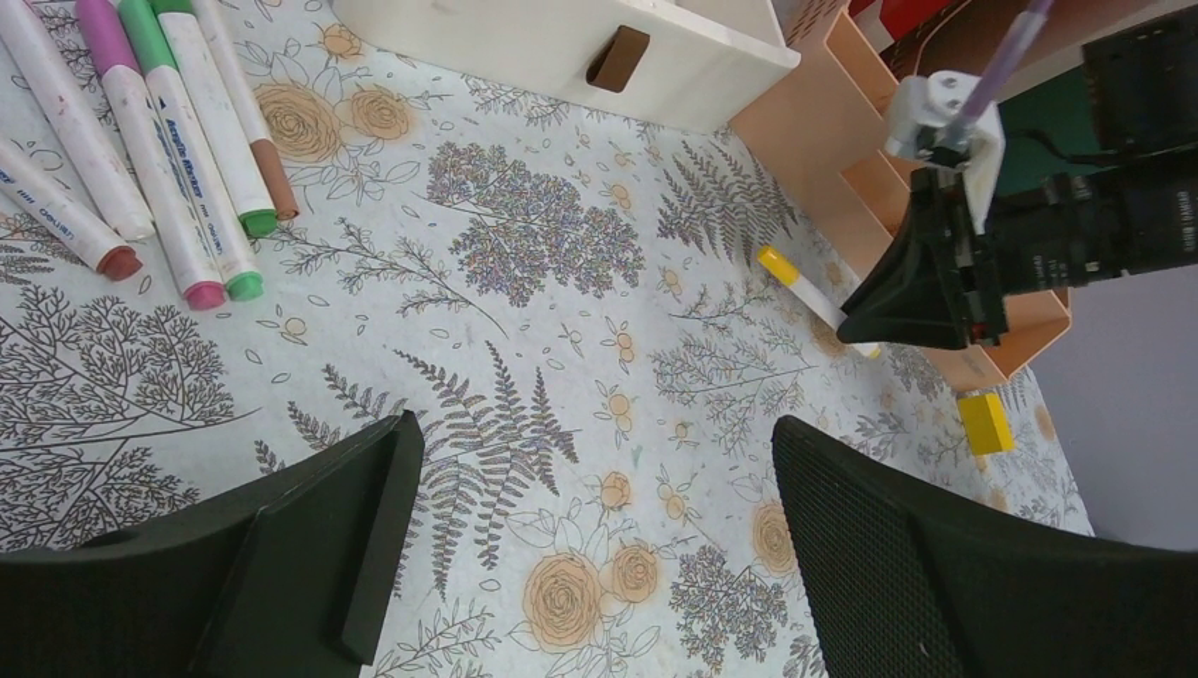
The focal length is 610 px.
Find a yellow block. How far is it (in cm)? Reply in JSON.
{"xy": [983, 415], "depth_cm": 51.8}
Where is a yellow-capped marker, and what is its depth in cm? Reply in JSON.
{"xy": [776, 262], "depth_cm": 40.6}
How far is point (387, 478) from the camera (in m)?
0.13
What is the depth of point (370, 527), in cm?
11.7
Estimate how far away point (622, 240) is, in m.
0.35
